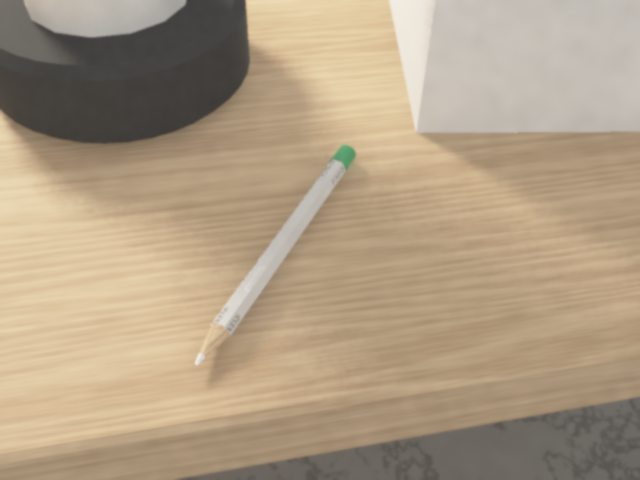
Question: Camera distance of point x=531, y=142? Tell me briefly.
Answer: Roughly 27.5 cm.

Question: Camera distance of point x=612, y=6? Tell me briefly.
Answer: Roughly 24.0 cm.

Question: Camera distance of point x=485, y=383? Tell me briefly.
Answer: Roughly 20.2 cm.

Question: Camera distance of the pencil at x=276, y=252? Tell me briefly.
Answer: Roughly 22.3 cm.

